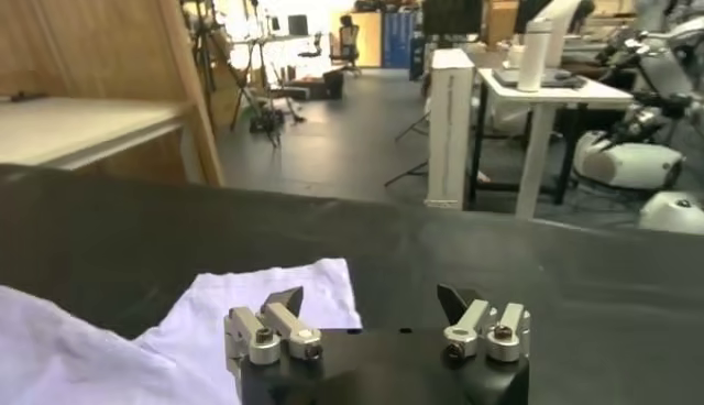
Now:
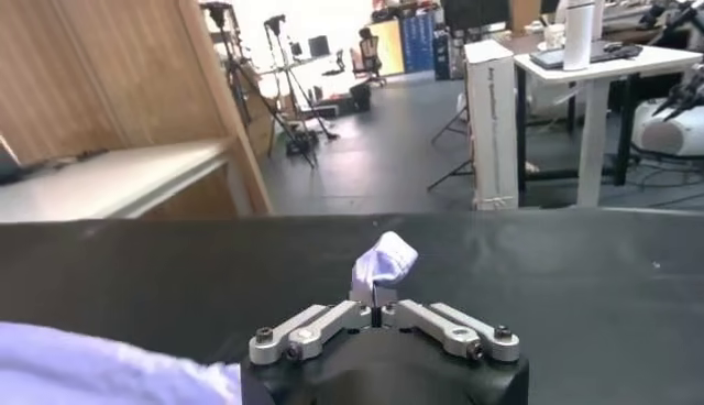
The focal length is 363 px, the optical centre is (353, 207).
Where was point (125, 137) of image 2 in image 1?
[73, 84]
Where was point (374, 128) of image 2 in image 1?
[342, 117]
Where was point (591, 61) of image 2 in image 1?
[542, 85]
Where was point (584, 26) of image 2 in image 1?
[539, 52]
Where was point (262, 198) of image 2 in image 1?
[214, 170]
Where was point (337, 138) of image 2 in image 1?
[303, 121]
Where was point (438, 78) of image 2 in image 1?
[411, 78]
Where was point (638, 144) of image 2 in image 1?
[579, 170]
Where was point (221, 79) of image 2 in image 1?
[185, 41]
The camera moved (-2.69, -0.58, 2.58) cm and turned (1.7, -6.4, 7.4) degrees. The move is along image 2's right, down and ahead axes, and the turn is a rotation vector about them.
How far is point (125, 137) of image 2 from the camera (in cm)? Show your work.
Match in image 1: (73, 84)
Lens distortion: small
Without the rotation = (73, 84) rotated by (-1.7, 6.4, -7.4) degrees = (123, 136)
Disparity in x = 123 - 125 = -2 px, too small to triangulate
Estimated depth ≈ 156.4 cm
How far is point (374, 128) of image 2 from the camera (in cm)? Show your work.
Match in image 1: (342, 117)
Lens distortion: small
Without the rotation = (342, 117) rotated by (-1.7, 6.4, -7.4) degrees = (372, 128)
Disparity in x = 372 - 374 = -2 px, too small to triangulate
Estimated depth ≈ 415.5 cm
